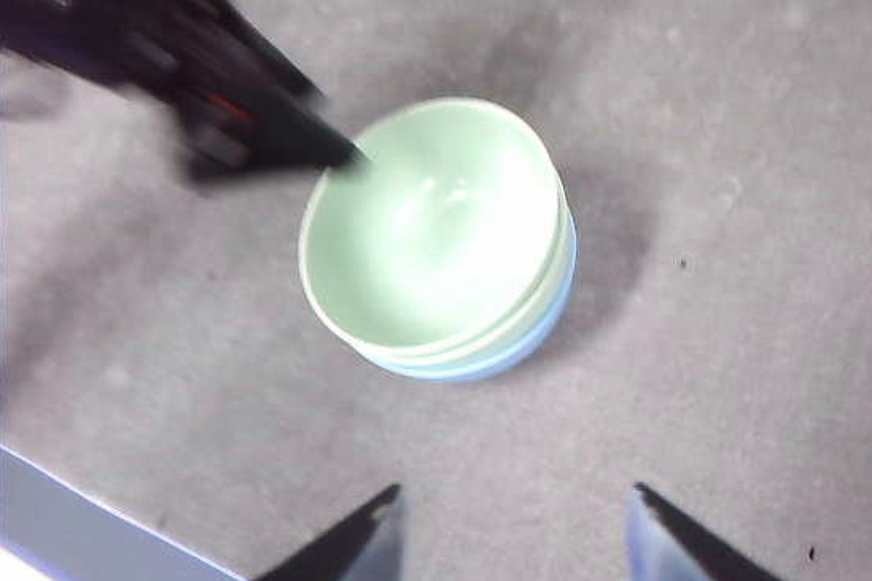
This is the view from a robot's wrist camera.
Hey, is the top green bowl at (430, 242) within 0.4 m of your fingertips right now? Return a boolean.
true
